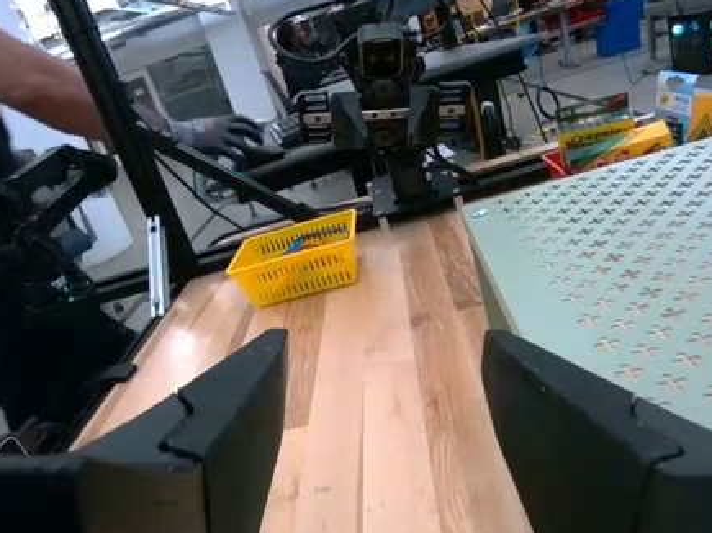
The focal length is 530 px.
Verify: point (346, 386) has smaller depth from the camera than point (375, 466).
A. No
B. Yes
A. No
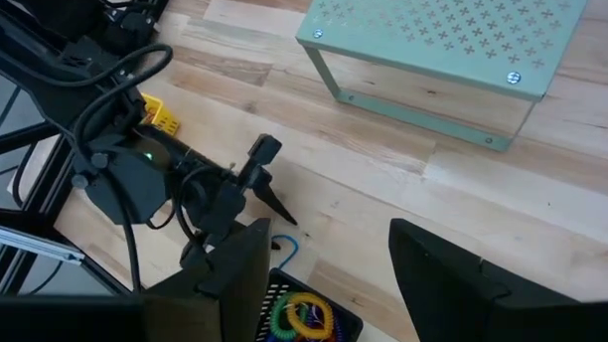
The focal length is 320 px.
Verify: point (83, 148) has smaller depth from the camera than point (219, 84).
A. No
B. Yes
B. Yes
